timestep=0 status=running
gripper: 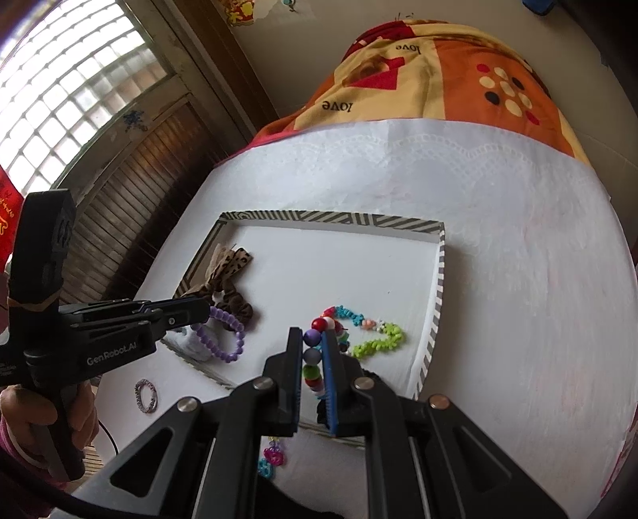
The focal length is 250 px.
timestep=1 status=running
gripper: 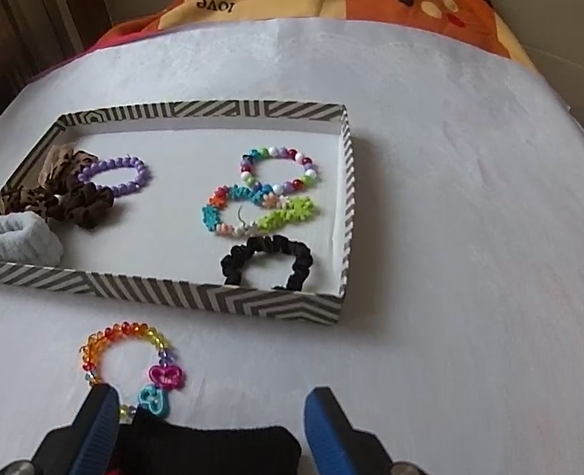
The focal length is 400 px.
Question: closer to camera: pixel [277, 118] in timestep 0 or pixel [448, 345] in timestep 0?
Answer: Pretty sure it's pixel [448, 345] in timestep 0.

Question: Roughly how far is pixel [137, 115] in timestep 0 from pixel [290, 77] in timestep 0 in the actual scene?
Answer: ~454 mm

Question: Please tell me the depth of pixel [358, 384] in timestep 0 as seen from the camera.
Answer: About 78 mm from the camera.

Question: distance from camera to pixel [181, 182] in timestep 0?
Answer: 573 mm.

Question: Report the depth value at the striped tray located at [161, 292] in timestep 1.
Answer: It's 258 mm away.

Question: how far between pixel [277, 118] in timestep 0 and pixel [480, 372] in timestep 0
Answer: ~886 mm

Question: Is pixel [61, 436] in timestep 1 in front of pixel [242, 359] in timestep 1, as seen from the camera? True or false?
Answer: True

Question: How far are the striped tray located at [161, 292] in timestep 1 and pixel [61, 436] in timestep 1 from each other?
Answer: approx 186 mm

